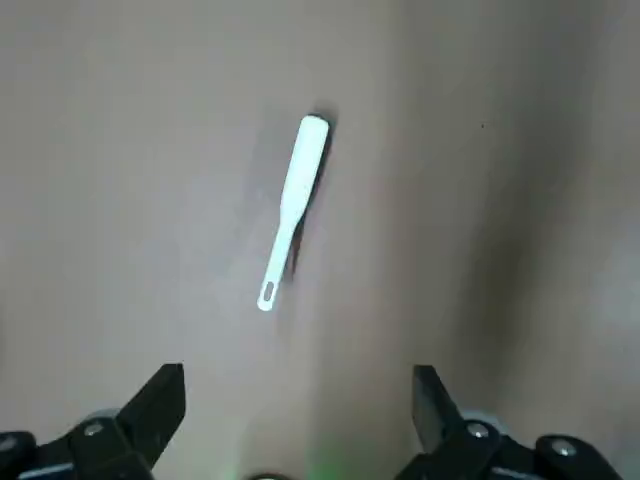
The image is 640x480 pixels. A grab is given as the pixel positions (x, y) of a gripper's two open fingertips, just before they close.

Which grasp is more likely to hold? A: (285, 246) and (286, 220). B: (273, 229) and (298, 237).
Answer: B

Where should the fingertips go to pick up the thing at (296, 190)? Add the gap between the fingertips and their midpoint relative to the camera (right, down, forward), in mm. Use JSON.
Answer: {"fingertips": [[275, 206], [309, 216]], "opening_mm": 52, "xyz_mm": [-43, -50, 579]}

